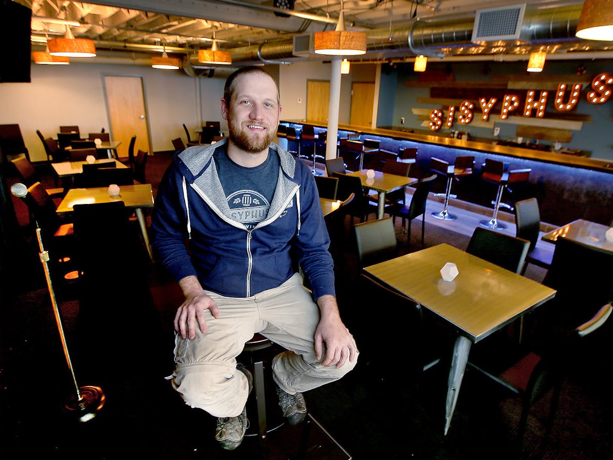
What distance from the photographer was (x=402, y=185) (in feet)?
14.2

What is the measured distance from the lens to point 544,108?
765cm

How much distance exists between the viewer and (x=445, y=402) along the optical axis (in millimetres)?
1931

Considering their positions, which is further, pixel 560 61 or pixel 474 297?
pixel 560 61

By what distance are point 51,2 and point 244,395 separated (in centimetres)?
629

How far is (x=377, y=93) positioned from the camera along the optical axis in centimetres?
1024

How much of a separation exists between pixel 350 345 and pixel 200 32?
27.2 feet

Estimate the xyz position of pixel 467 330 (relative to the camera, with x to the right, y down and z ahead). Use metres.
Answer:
(0.73, 0.46, 1.66)

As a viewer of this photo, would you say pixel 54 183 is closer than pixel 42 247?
No

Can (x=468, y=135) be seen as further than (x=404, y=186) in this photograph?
Yes

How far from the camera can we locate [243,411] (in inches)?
66.3

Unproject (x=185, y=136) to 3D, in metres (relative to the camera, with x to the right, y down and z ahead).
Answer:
(-3.80, -2.96, 11.41)

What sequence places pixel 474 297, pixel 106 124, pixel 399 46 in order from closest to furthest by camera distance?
pixel 474 297
pixel 399 46
pixel 106 124

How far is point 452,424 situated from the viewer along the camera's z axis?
2046 mm

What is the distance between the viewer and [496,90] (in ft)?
27.5

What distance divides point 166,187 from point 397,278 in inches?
53.5

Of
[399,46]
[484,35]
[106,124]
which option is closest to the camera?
[484,35]

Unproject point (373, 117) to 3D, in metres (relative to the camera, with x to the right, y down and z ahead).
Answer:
(1.94, -3.24, 10.51)

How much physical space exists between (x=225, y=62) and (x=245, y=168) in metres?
4.94

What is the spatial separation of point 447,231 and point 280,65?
25.1 ft

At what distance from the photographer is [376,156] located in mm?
6373

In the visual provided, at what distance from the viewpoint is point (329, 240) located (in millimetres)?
1710

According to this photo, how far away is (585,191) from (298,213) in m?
5.11
